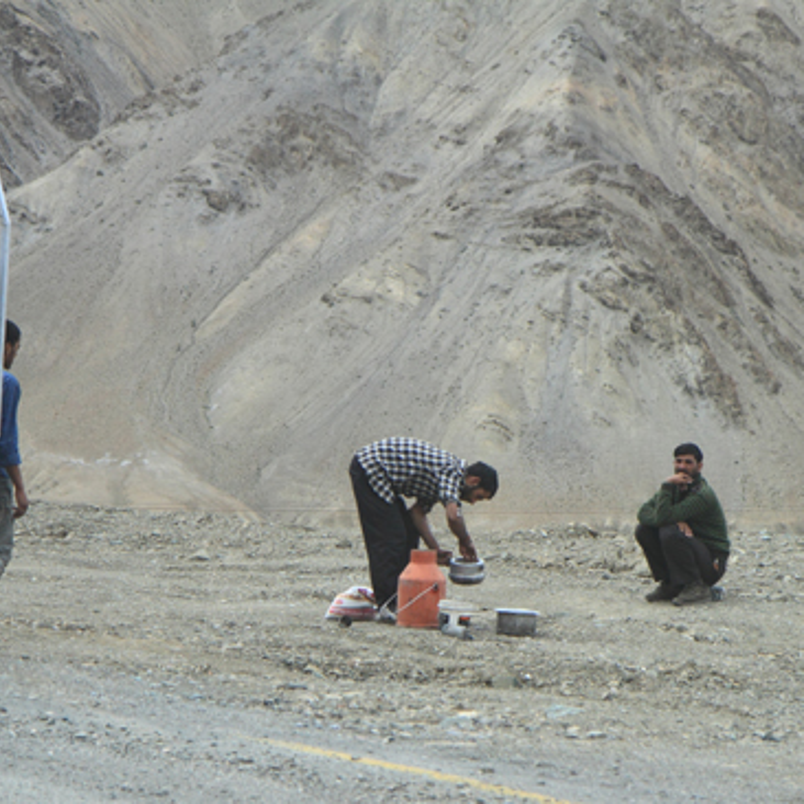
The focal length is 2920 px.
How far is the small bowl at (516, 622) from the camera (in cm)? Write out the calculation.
Opposite edges: (496, 621), (536, 623)
Actual span ≈ 27.7 cm
Apparent span = sqrt((536 - 496)^2 + (623 - 621)^2) = 40 px
Distance from the camera = focal length * actual span / apparent span = 2920 * 27.7 / 40 = 2022.1 cm
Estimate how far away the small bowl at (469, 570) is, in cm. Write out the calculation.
Opposite edges: (449, 570), (485, 570)
Actual span ≈ 22.6 cm
Apparent span = 485 - 449 = 36 px
Distance from the camera = focal length * actual span / apparent span = 2920 * 22.6 / 36 = 1833.1 cm
